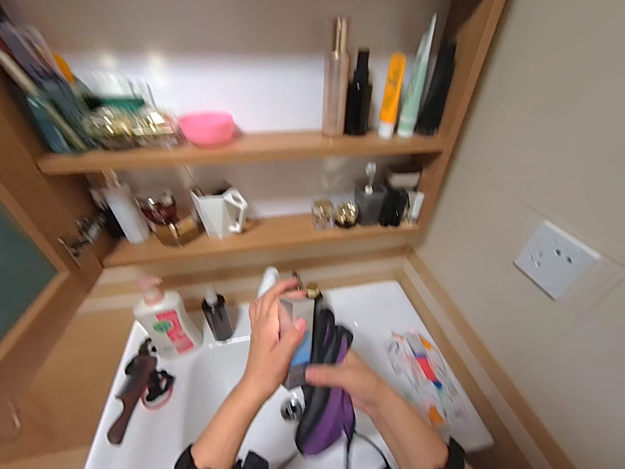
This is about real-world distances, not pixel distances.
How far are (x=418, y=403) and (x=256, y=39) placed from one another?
0.812 metres

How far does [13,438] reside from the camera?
2.789ft

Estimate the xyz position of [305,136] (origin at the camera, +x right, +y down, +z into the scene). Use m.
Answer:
(-0.013, -0.188, 0.511)

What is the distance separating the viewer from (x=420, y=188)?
583 millimetres

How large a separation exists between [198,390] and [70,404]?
845mm

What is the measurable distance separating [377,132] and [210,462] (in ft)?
1.800

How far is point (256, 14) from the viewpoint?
0.401 meters

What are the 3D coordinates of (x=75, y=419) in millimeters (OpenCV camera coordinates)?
(-983, 765, 1103)

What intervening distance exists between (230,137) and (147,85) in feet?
0.480

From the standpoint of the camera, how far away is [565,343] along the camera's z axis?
0.412 m

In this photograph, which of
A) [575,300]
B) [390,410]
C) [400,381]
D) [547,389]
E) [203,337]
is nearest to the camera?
[390,410]

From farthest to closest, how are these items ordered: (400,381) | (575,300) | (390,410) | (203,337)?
1. (203,337)
2. (400,381)
3. (575,300)
4. (390,410)

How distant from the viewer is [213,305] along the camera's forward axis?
0.662m

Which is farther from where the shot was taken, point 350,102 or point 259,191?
point 259,191

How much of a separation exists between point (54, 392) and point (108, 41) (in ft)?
4.220

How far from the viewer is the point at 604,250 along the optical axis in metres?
0.348

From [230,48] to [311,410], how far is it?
0.545 meters

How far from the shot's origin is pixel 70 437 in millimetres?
1110

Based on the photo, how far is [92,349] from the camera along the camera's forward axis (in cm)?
113.2

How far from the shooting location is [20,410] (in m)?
0.935

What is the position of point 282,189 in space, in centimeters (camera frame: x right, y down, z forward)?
(-6.8, -10.3, 61.2)

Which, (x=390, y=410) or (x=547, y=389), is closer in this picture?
(x=390, y=410)

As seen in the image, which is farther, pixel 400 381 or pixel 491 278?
pixel 400 381
